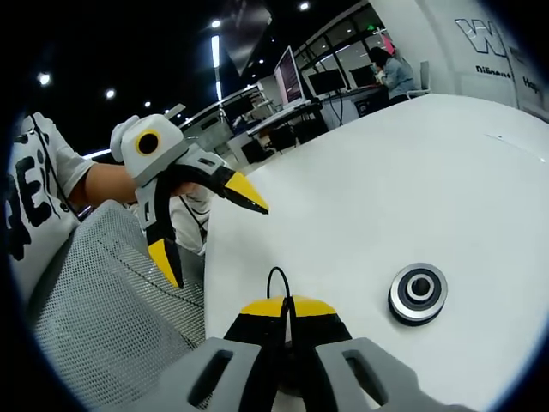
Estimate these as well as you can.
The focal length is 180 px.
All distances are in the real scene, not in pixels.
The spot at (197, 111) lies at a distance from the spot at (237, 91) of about 124.0 cm.
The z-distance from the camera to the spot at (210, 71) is 285.6 cm.
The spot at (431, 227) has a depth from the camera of 12.9 cm.
